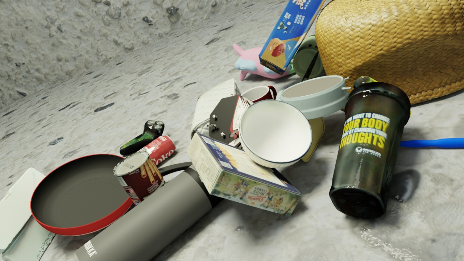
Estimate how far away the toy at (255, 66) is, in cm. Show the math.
Edges: (234, 66), (291, 63)
Real size parallel to the image plane ≈ 17.1 cm
Apparent size = √((291 − 234)² + (66 − 63)²) = 57 px
Focal length ≈ 330 px
Distance from the camera = focal length × real size / apparent size = 330 × 17.1 / 57 = 99.0 cm
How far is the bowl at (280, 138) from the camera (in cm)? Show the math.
Edges: (239, 134), (312, 134)
Real size parallel to the image plane ≈ 12.0 cm
Apparent size = 312 − 239 = 73 px
Distance from the camera = focal length × real size / apparent size = 330 × 12.0 / 73 = 54.2 cm
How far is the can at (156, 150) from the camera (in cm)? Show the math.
Edges: (138, 151), (175, 147)
Real size parallel to the image plane ≈ 9.0 cm
Apparent size = √((175 − 138)² + (151 − 147)²) = 37 px
Distance from the camera = focal length × real size / apparent size = 330 × 9.0 / 37 = 80.3 cm
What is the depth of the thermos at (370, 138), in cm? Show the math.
Edges: (384, 82), (350, 216)
Real size parallel to the image plane ≈ 20.2 cm
Apparent size = √((384 − 350)² + (216 − 82)²) = 138 px
Distance from the camera = focal length × real size / apparent size = 330 × 20.2 / 138 = 48.3 cm
